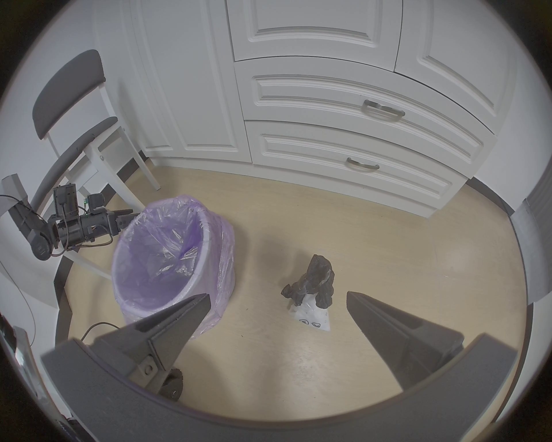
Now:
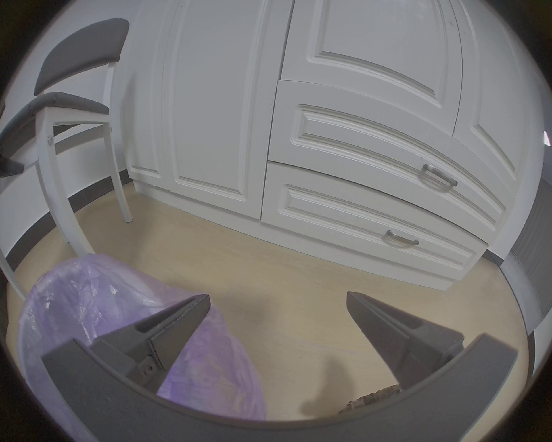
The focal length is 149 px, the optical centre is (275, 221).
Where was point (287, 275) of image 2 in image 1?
[276, 200]
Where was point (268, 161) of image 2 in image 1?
[244, 120]
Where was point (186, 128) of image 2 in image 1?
[181, 109]
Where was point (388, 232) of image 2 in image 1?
[349, 159]
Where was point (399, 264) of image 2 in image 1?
[369, 187]
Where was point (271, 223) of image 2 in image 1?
[260, 164]
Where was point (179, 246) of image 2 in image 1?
[200, 194]
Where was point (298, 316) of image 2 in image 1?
[282, 225]
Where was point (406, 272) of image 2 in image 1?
[379, 194]
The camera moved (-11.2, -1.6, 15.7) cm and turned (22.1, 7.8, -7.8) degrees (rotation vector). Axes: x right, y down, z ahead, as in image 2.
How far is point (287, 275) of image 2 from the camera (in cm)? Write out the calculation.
Same point in image 1: (276, 200)
Lens distortion: small
With the camera's turn undone = (276, 200) rotated by (-22.1, -7.8, 7.8) degrees = (254, 257)
Shift in x = 254 - 287 = -33 px
Pixels from centre = 254 - 275 = -21 px
Depth = (focal length * move right - pixels from centre * move ahead) / shift = (149 * (-11.2) - (-21) * 15.7) / (-33) = (-1668.8 - (-329.7)) / (-33) = -1339.1 / (-33) = 40.6 cm
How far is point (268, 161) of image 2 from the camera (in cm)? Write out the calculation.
Same point in image 1: (244, 120)
Lens distortion: too large to triangulate
Depth ≈ 34.4 cm
